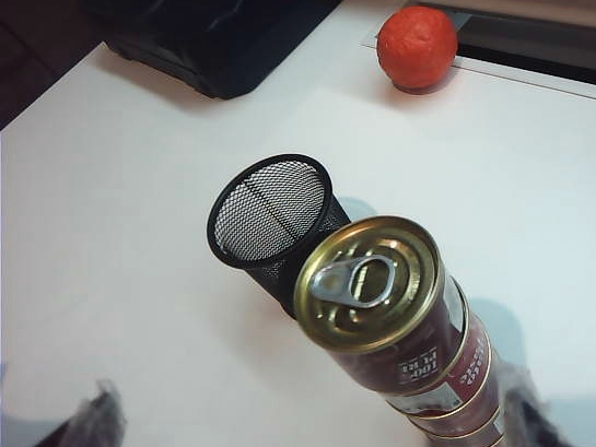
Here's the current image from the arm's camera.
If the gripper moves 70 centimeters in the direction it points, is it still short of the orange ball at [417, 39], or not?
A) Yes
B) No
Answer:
B
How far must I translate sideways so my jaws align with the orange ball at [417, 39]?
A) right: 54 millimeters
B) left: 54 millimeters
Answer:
A
